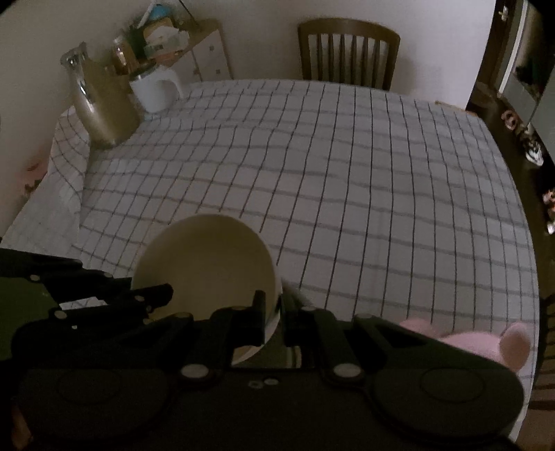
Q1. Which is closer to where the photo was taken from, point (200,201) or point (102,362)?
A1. Point (102,362) is nearer.

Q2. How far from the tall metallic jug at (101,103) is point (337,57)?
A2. roughly 104.1cm

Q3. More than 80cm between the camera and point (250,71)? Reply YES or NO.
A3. YES

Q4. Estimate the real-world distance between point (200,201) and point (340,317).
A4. Approximately 28.8cm.

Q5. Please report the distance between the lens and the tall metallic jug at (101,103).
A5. About 45.1cm from the camera.

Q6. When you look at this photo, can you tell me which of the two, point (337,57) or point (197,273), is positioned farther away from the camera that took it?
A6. point (337,57)

